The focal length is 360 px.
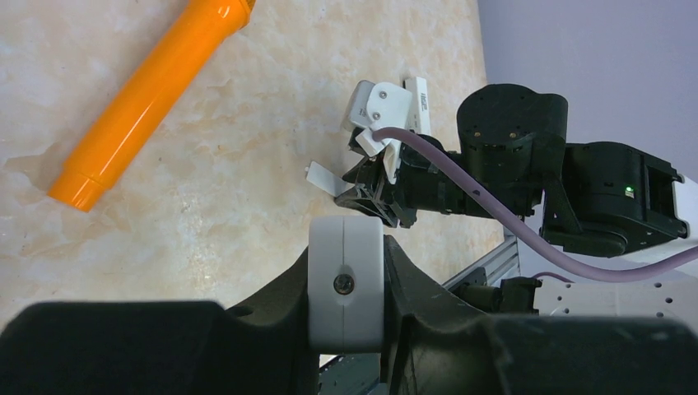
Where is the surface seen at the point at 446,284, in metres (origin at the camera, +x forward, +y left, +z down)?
(0.613, -0.158, 0.150)

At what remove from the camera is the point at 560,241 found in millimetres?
272

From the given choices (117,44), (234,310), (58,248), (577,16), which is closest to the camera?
(234,310)

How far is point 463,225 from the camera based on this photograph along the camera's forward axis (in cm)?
67.5

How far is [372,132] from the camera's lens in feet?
0.864

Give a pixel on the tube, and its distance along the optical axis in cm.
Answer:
[147, 91], 24.9 cm

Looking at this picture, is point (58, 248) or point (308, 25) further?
point (308, 25)

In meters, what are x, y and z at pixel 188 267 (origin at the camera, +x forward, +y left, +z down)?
(0.297, 0.139, 0.058)

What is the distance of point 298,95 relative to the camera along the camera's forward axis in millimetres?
392

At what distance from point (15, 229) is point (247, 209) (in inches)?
6.40

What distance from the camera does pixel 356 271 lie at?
0.307 feet

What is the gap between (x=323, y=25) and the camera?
42.6 cm

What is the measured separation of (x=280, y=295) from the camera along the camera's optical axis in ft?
0.290

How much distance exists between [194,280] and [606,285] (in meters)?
0.481

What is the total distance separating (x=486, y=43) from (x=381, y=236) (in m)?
0.847

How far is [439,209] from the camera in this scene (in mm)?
324

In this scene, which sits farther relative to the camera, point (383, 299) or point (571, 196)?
point (571, 196)

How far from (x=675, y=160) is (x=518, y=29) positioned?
40.7 cm
